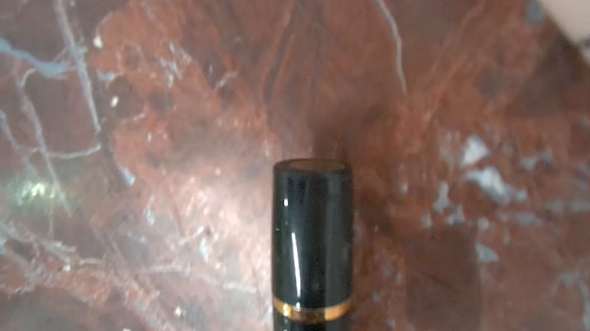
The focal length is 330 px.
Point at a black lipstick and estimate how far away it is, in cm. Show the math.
Position in the image: (311, 246)
Edge pixels: (273, 320), (349, 320)
Size in the image = 349 - 273 = 76 px
Actual size ~ 1.8 cm
Depth = focal length * actual size / size in the image = 330 * 1.8 / 76 = 7.8 cm
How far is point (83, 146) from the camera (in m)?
0.105
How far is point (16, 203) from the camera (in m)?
0.117
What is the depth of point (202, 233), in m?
0.103
